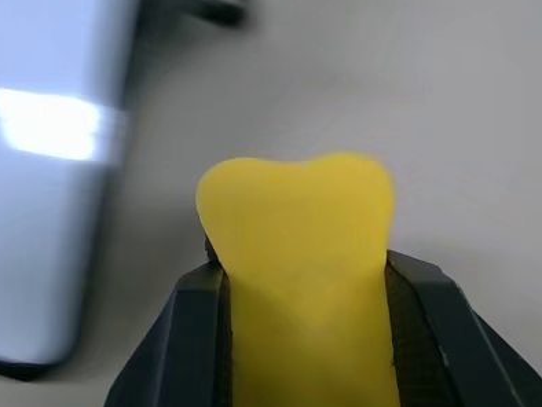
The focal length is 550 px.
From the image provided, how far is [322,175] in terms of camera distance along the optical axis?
98 mm

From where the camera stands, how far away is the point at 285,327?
87 millimetres

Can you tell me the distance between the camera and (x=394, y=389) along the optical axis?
0.085m

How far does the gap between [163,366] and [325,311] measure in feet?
0.105

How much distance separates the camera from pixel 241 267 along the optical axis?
0.090 metres

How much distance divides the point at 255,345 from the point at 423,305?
27 millimetres

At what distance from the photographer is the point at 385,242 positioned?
9.6 centimetres

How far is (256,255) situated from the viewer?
0.091m

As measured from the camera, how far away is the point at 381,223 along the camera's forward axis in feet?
0.320

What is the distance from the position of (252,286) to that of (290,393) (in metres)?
0.018

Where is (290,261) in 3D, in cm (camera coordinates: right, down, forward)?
(0.3, 1.0, 9.1)

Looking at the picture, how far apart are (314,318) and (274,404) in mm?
15

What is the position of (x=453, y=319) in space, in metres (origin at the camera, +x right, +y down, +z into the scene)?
(0.025, 0.016, 0.075)

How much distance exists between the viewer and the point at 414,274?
8.8 centimetres

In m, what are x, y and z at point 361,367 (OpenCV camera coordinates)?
(0.014, 0.026, 0.086)

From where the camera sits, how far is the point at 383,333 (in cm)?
8.9
